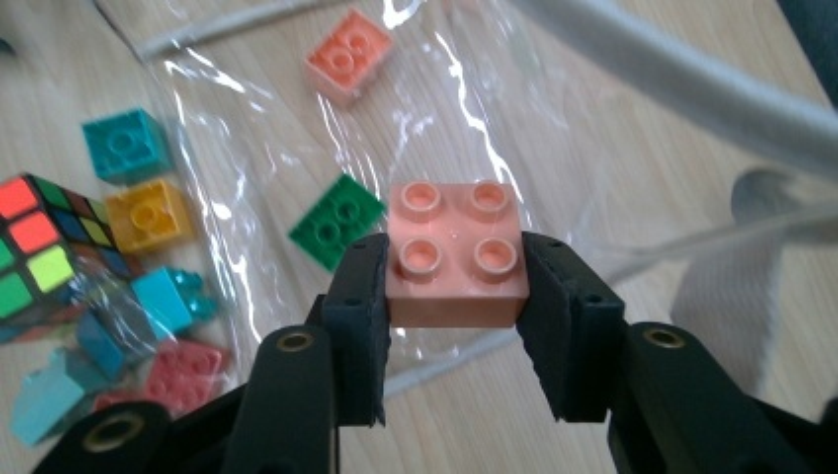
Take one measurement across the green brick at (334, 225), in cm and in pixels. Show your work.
Actual span ≈ 4.7 cm
Endpoints: (308, 255), (366, 190)
Span in pixels = √((366 − 308)² + (255 − 190)²) = 87 px
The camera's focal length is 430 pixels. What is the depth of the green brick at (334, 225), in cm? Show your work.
Depth = focal length × actual span ÷ span in pixels = 430 × 4.7 ÷ 87 = 23.2 cm
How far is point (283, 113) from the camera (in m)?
0.262
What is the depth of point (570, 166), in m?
0.277
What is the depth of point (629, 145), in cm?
28.4
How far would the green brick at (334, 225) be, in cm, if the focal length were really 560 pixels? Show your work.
Depth = focal length × actual span ÷ span in pixels = 560 × 4.7 ÷ 87 = 30.3 cm
